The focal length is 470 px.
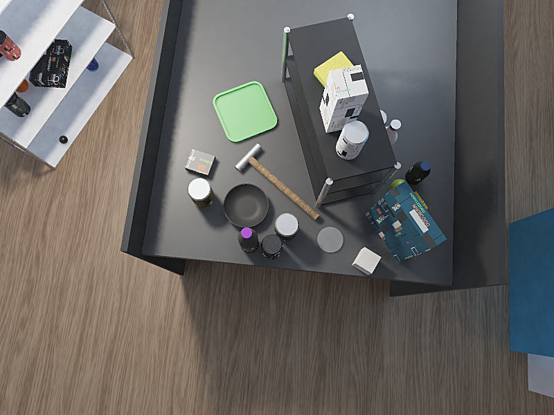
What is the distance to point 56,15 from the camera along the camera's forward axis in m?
1.942

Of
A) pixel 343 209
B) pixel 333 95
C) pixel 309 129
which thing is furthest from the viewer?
pixel 343 209

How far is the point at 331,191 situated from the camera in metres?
1.407

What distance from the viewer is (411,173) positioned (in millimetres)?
1520

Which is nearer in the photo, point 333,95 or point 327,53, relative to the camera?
point 333,95

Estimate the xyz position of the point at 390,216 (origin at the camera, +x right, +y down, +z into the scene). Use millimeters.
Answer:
(329, 27, 1349)

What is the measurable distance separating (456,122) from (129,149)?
1612mm

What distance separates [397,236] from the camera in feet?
4.559

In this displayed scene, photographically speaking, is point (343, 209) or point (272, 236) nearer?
point (272, 236)

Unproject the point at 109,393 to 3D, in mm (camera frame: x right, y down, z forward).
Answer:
(-781, 868, 2177)

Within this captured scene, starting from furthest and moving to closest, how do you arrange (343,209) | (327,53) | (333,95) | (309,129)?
1. (343,209)
2. (309,129)
3. (327,53)
4. (333,95)

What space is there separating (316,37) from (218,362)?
155.2 cm

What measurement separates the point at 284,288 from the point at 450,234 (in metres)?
0.974

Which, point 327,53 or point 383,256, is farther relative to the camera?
point 383,256

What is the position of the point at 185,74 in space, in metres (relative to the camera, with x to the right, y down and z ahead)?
(-0.325, -0.472, 1.652)

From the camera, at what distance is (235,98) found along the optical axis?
163.3cm

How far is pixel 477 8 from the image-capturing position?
155.2cm

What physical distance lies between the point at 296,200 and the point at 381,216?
284mm

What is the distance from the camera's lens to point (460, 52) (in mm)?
1664

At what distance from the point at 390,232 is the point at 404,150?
1.125ft

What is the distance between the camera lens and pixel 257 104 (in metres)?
1.630

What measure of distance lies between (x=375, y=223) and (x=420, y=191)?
20.8 cm

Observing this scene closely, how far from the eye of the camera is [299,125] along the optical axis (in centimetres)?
160.6
